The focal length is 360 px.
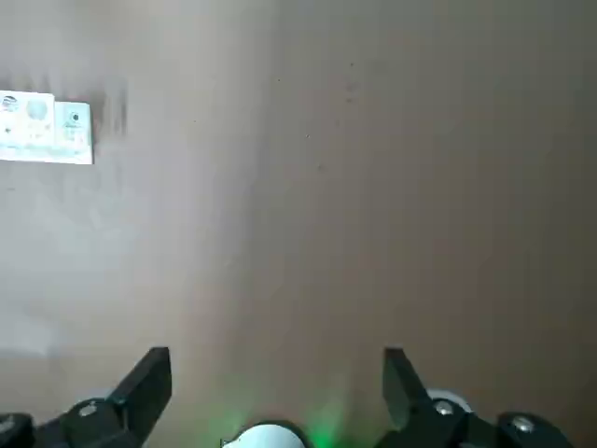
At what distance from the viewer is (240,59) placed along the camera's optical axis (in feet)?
1.918

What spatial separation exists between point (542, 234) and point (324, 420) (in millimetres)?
533

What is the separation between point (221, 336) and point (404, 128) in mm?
495

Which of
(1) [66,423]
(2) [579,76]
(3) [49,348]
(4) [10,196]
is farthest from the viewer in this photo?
(3) [49,348]

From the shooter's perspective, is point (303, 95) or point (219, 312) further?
point (219, 312)

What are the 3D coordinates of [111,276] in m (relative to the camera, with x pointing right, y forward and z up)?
(-0.342, 0.652, -0.093)

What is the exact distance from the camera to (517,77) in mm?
587

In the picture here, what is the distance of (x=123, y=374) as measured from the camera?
27.10 inches

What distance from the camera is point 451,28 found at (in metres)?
0.575

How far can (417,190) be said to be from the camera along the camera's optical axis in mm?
622

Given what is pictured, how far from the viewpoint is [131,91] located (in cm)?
59.4

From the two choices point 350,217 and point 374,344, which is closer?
point 350,217

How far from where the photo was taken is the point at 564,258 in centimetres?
64.2

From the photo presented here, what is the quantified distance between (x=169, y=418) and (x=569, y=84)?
3.071 ft

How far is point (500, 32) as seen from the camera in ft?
1.888

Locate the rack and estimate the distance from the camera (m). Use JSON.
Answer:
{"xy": [46, 129], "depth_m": 0.515}

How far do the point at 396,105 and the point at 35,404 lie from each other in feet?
2.878

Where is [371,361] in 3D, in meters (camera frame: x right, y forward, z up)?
(0.136, 0.680, -0.257)
